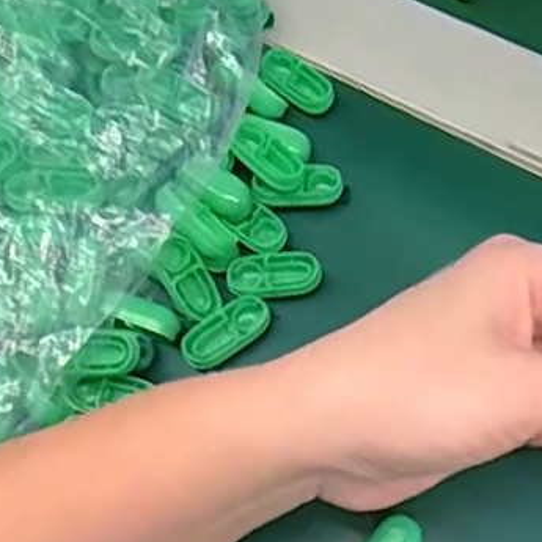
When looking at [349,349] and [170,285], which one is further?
[170,285]

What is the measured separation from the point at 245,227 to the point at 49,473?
0.128 meters

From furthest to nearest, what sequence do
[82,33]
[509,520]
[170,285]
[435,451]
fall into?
[82,33] → [170,285] → [509,520] → [435,451]

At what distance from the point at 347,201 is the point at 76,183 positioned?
0.102m

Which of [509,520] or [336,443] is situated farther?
[509,520]

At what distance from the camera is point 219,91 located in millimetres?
329

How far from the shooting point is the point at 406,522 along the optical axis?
0.278m

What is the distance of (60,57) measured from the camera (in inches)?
13.63

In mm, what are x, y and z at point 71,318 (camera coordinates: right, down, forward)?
(-67, 16, 303)

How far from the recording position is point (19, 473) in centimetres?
24.2

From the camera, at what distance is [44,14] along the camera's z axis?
35.9 centimetres

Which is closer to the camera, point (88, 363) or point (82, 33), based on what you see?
point (88, 363)

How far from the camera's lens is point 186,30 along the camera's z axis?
33.6 centimetres

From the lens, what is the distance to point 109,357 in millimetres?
306

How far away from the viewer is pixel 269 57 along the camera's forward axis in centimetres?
36.5

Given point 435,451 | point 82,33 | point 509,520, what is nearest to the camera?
point 435,451

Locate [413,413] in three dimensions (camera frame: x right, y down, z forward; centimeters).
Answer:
(3.6, 3.6, 21.8)

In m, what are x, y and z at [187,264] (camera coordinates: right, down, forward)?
(-0.029, -0.002, 0.319)

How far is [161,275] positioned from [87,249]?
0.026 meters

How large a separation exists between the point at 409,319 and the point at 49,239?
141 mm

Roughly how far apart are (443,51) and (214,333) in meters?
0.161

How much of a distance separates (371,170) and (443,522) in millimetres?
140

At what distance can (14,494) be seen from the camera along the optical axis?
0.237 metres
